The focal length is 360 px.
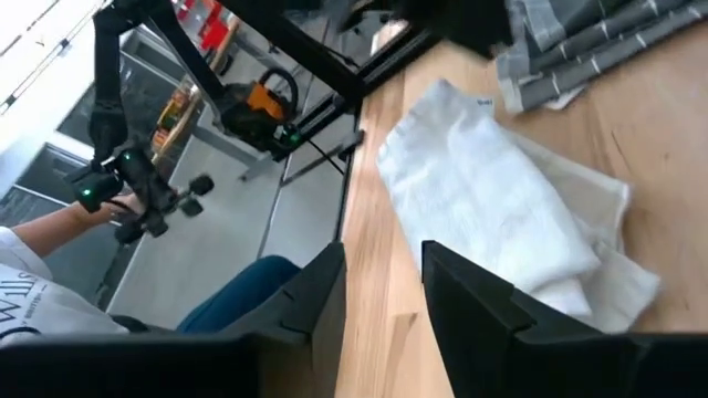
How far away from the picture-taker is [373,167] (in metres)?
0.50

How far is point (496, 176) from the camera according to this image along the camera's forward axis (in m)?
0.27

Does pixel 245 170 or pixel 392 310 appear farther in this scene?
pixel 245 170

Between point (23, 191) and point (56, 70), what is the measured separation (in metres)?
1.20

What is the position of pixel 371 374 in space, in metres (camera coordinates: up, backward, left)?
(-0.166, -0.337, -0.019)

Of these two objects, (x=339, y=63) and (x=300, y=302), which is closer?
(x=300, y=302)

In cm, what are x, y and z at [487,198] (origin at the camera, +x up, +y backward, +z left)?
(0.1, -27.2, -10.4)

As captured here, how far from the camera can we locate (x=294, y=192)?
7.836ft

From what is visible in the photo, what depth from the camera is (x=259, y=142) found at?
0.76m

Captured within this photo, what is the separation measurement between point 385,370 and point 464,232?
0.492ft

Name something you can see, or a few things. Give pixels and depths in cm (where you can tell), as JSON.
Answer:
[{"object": "seated person", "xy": [238, 292]}, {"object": "towel", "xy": [488, 198], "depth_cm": 27.1}]

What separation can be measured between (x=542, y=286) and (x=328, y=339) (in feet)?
0.58

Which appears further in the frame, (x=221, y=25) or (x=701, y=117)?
(x=221, y=25)

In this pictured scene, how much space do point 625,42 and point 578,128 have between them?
2.98 inches

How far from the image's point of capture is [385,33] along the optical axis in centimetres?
65.7

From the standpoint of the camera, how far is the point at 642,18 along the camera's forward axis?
10.84 inches

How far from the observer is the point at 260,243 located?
2420 millimetres

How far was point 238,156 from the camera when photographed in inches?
124.97
